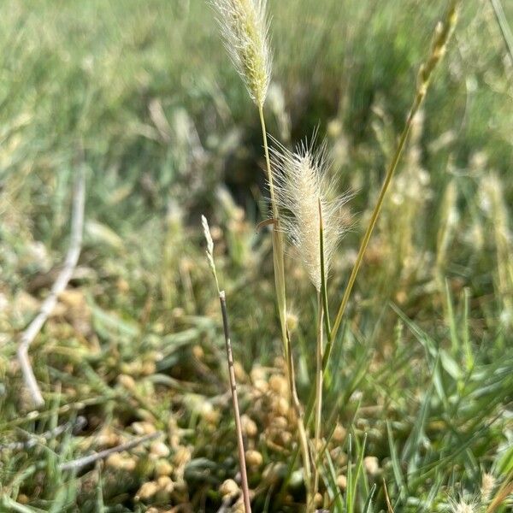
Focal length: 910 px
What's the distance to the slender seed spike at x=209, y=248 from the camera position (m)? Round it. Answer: 0.23 metres
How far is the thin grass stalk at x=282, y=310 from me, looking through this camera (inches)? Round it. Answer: 10 inches
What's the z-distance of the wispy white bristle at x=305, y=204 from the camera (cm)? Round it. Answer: 23 centimetres
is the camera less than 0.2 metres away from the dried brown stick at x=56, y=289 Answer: no
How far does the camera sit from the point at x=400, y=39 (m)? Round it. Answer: 0.50 metres
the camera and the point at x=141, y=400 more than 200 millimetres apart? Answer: yes
